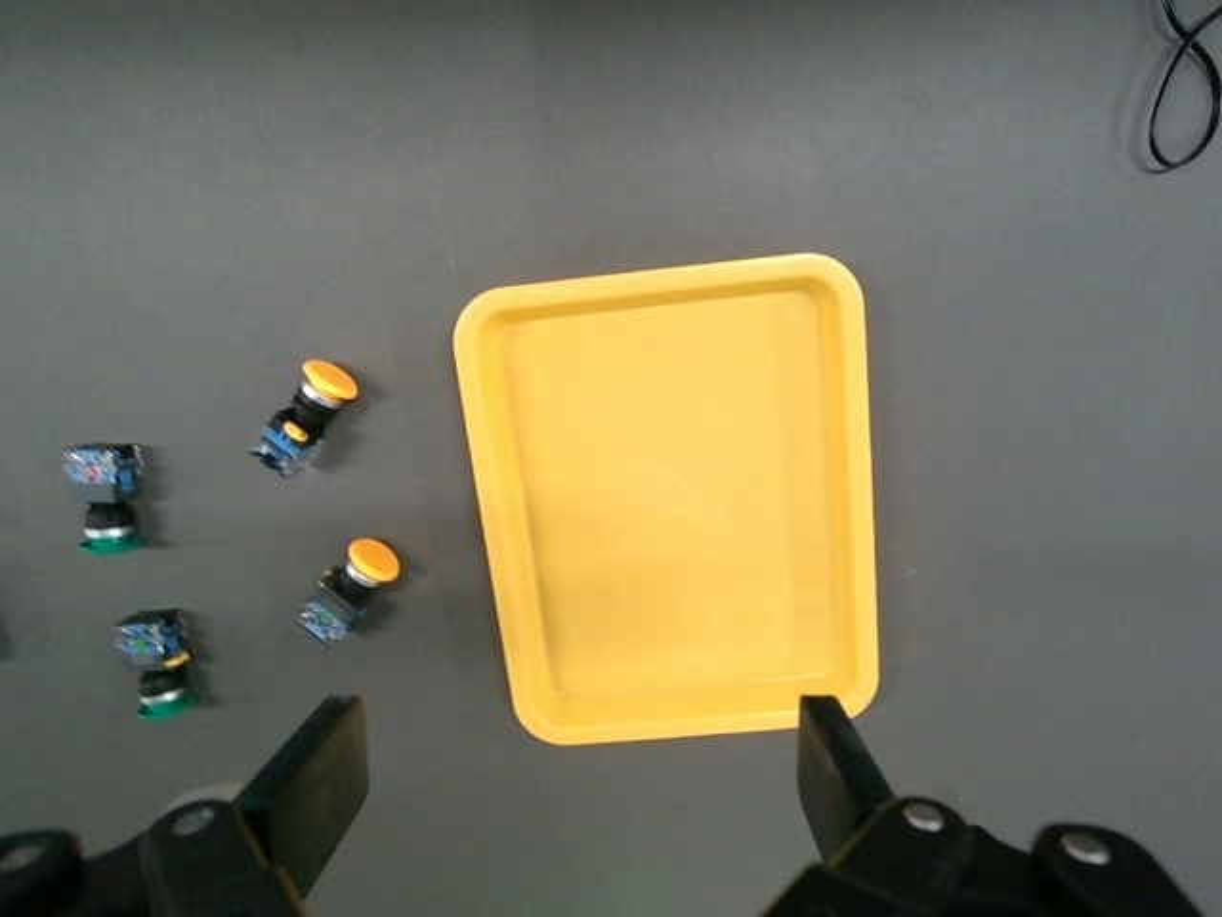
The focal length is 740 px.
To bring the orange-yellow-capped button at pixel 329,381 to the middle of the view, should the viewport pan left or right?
left
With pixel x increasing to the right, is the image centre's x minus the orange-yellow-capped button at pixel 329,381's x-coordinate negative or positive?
positive
